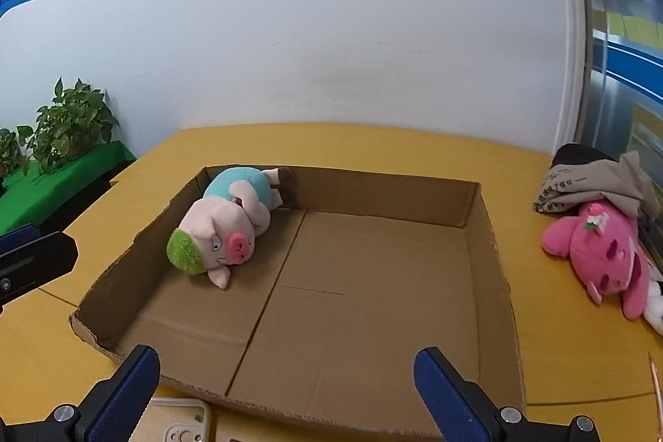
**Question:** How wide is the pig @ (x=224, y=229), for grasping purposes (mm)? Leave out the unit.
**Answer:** 95

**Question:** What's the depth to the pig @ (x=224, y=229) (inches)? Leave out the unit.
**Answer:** 14.4

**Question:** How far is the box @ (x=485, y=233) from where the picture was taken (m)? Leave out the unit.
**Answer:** 0.322

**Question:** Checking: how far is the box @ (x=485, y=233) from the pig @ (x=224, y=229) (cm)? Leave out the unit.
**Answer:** 32.4

